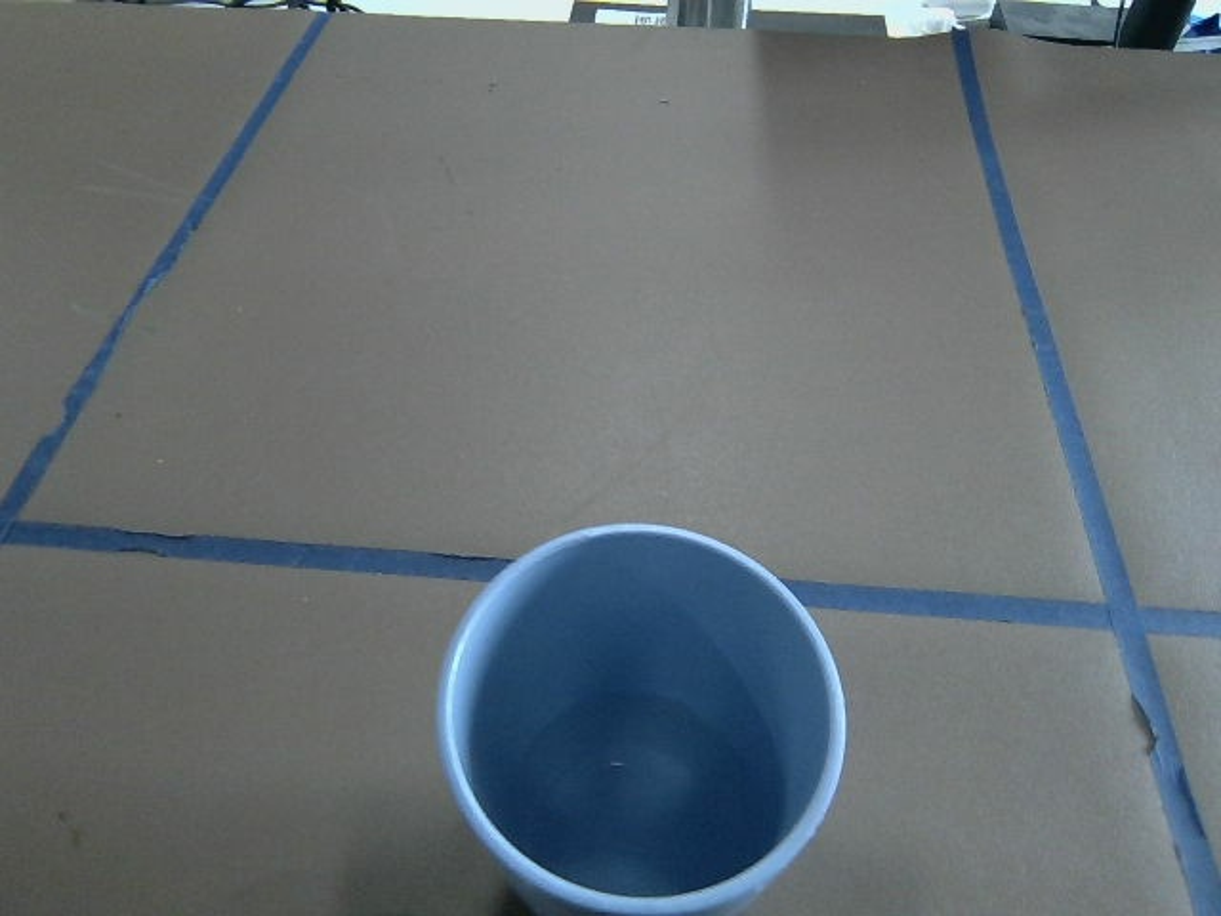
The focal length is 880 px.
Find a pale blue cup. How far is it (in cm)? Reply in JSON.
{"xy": [641, 705], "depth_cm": 24.6}
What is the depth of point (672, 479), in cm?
33.4
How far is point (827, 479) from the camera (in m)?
0.334
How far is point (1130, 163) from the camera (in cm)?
46.6
